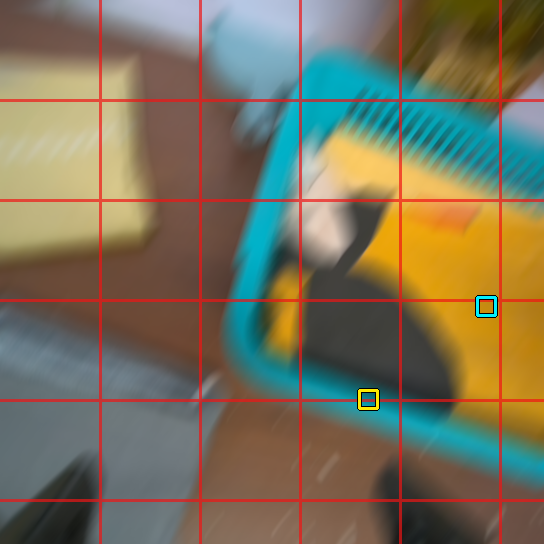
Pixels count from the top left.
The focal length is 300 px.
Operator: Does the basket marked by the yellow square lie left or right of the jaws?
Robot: Right.
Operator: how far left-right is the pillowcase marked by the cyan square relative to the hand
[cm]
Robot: 22.7 centimeters to the right.
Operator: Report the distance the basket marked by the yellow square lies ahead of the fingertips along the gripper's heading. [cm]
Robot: 5.9 centimeters.
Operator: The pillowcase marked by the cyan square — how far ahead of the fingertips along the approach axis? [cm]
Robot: 17.5 centimeters.
